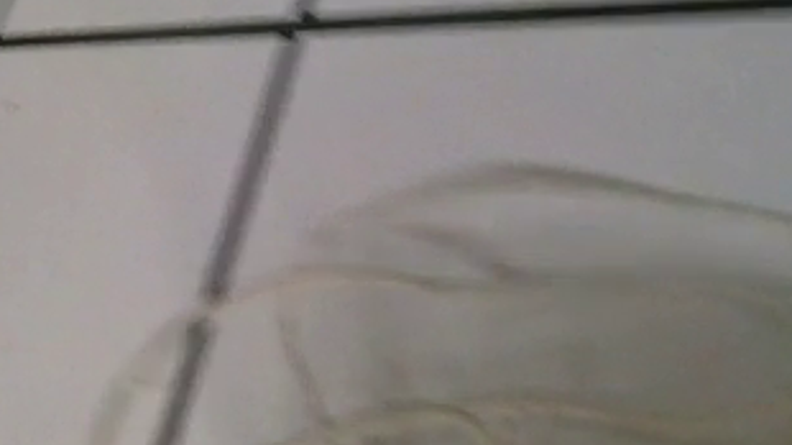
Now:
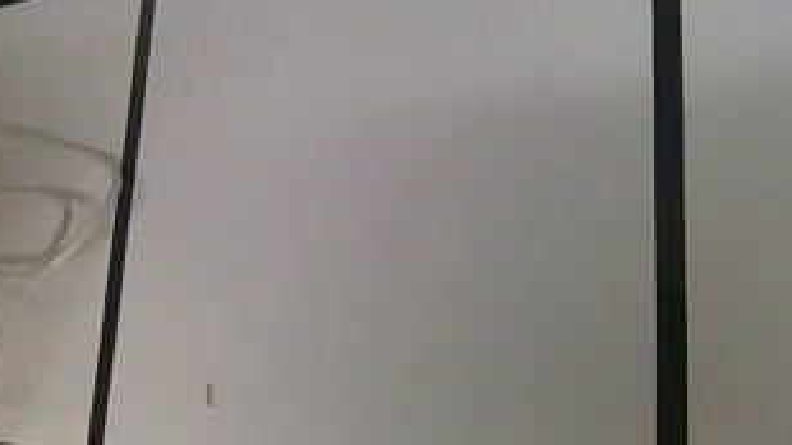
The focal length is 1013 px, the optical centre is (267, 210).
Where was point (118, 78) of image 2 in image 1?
out of view
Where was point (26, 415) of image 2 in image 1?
out of view
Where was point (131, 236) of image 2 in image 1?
out of view
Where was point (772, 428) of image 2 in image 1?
out of view
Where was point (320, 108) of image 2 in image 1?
out of view
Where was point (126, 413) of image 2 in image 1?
out of view
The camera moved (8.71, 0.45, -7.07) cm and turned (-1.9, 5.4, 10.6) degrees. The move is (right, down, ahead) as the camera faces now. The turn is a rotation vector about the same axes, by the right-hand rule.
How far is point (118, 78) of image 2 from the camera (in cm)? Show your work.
In image 1: out of view, so can't triangulate
Depth ≈ 20.3 cm
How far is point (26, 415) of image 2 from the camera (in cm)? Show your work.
In image 1: out of view, so can't triangulate
Depth ≈ 19.5 cm
